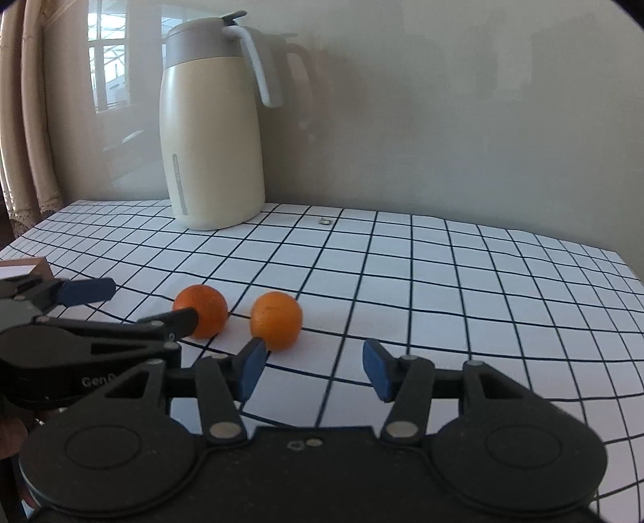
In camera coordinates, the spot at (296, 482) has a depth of 1.7 in.
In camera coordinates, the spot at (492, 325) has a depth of 8.3 in.
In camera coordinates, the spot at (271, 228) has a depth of 14.4 in.
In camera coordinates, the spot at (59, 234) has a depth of 15.8 in.
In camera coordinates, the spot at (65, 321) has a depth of 4.3 in.
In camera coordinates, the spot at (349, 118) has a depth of 14.1 in.
